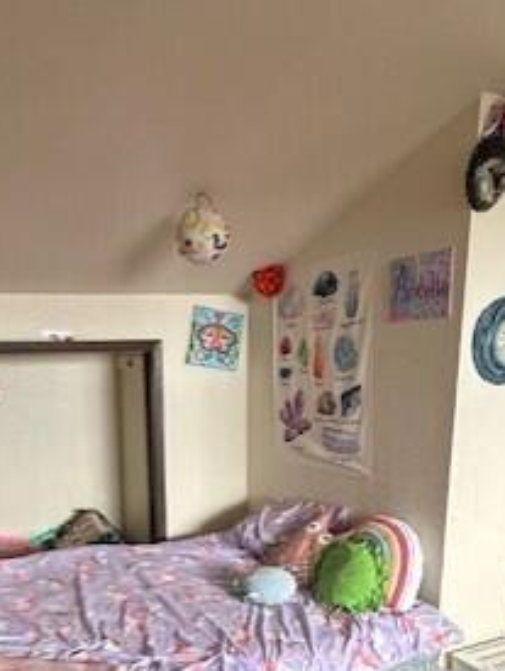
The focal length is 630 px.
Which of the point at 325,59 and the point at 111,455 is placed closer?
the point at 325,59

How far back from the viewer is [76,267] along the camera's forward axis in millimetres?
2700

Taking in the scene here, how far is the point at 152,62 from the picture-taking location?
1844mm

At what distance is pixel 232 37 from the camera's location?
1842mm

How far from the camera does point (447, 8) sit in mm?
1887

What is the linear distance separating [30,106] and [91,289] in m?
1.13

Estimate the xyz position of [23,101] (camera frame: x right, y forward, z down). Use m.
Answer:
(-0.63, 1.84, -0.60)

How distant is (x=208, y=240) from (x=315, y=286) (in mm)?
735

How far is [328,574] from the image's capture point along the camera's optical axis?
2094mm

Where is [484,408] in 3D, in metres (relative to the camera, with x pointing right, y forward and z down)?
(0.79, 2.27, 0.28)

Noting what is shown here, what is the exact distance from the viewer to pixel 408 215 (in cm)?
244

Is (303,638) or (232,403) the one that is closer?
(303,638)

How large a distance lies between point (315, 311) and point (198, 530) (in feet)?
4.19

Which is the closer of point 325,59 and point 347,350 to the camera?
point 325,59

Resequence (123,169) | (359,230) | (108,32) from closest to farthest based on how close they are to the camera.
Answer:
(108,32) → (123,169) → (359,230)

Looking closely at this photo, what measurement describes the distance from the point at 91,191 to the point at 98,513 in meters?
1.69

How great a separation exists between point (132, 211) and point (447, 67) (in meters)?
1.08

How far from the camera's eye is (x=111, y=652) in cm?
168

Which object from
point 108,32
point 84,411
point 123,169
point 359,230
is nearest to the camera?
point 108,32

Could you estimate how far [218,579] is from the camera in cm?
236

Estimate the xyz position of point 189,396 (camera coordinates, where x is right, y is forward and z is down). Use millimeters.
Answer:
(-326, 3152, 330)

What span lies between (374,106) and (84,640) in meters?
1.89

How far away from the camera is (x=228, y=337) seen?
325cm
